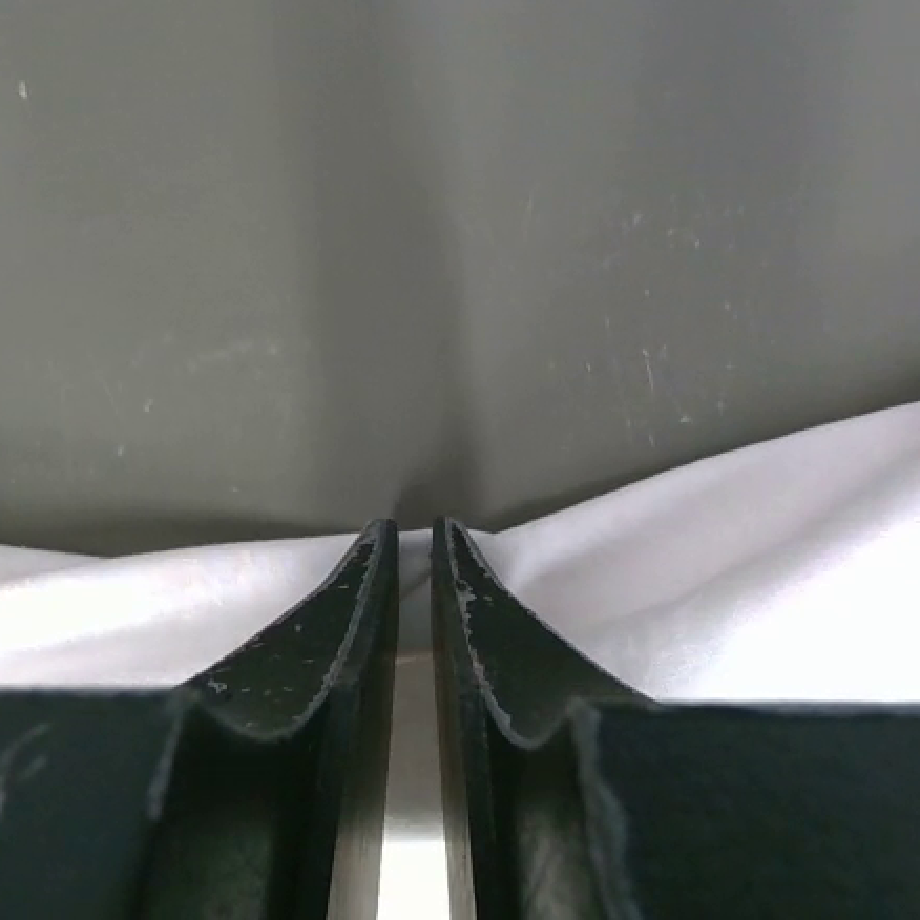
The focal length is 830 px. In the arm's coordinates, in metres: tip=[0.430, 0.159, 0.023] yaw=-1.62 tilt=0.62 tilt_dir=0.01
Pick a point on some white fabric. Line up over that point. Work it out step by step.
White fabric: pixel (813, 542)
Spot straight below the gripper: (414, 534)
Error right in the image ~ 0.071 m
Error up in the image ~ 0.001 m
Image right, in the arm's axes = (cos(yaw), sin(yaw)) = (cos(-1.62), sin(-1.62)) = (-0.049, -0.999)
Image up, in the arm's axes = (-sin(yaw), cos(yaw)) = (0.999, -0.049)
Move = error right * image right + error up * image up = 0.071 * (-0.049, -0.999) + 0.001 * (0.999, -0.049) = (-0.002, -0.071) m
Goal = tip + move = (0.430, 0.159) + (-0.002, -0.071) = (0.428, 0.088) m
Distance to move = sqrt((-0.002)**2 + (-0.071)**2) = 0.071 m
Lined up before moving (within 0.02 m)? 0.071 >= 0.02, so no
